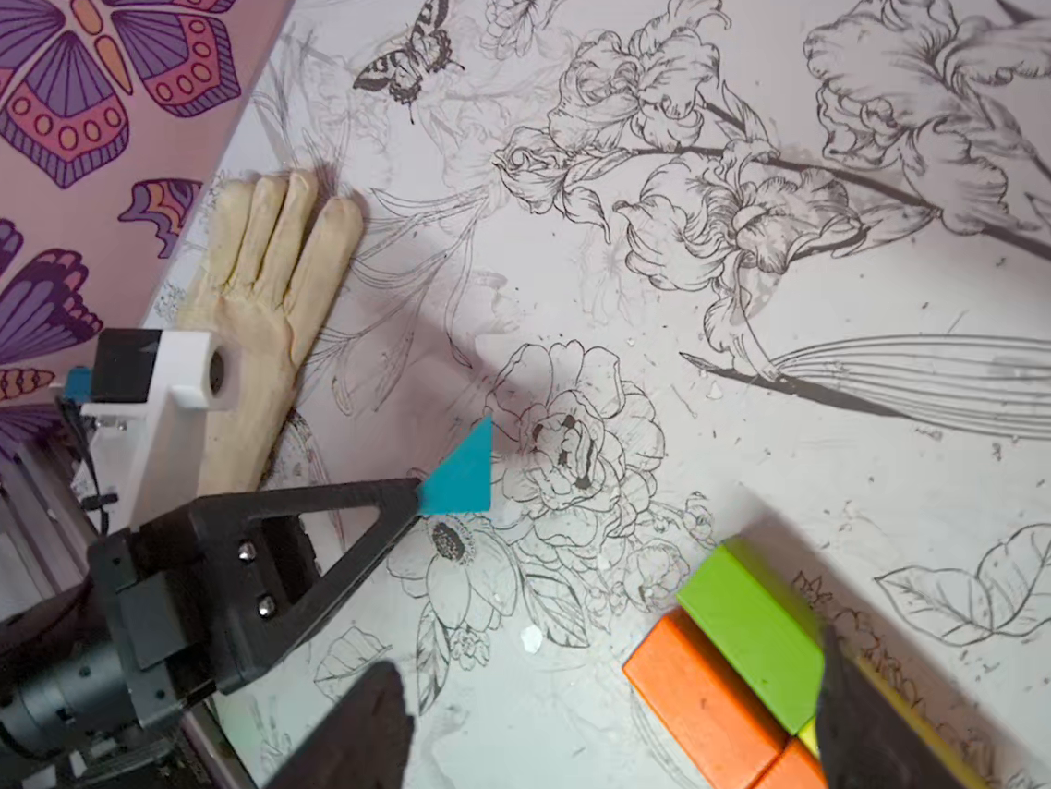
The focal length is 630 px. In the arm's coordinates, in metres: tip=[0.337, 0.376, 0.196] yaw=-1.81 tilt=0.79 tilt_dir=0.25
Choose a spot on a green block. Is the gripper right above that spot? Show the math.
Green block: pixel (736, 598)
Spot straight below the gripper: (801, 569)
Offset right in the picture: about -0.020 m
Offset up in the picture: about -0.008 m
Picture right, in the arm's axes = (cos(yaw), sin(yaw)) = (cos(-1.81), sin(-1.81)) = (-0.237, -0.972)
Picture up, in the arm's axes = (-sin(yaw), cos(yaw)) = (0.972, -0.237)
Move = offset right * picture right + offset up * picture up = -0.020 * (-0.237, -0.972) + (-0.008) * (0.972, -0.237) = (-0.003, 0.021) m
Target = tip + move = (0.337, 0.376) + (-0.003, 0.021) = (0.334, 0.397) m
Distance to move = sqrt((-0.003)^2 + 0.021^2) = 0.021 m
Lined up (within 0.02 m)? 0.021 >= 0.02, so no
